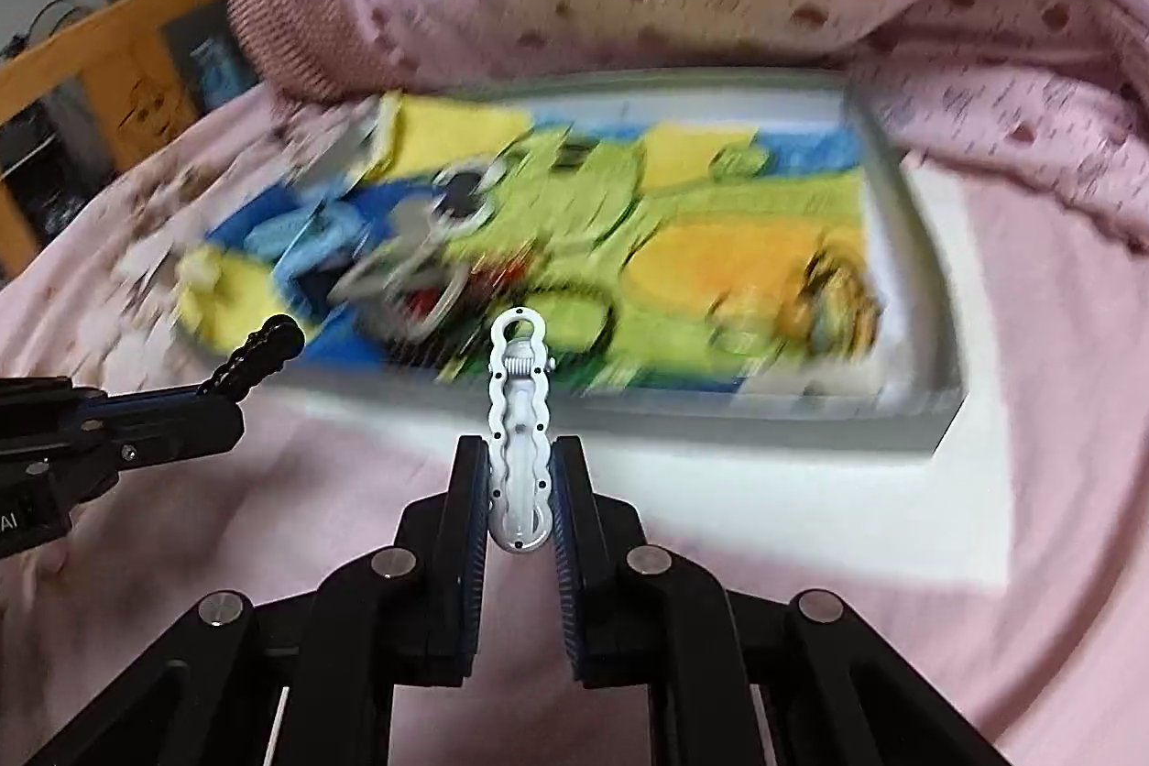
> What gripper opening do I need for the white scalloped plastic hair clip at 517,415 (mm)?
13 millimetres
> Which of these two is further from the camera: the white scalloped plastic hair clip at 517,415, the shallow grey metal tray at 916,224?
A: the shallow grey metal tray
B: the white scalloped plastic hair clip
A
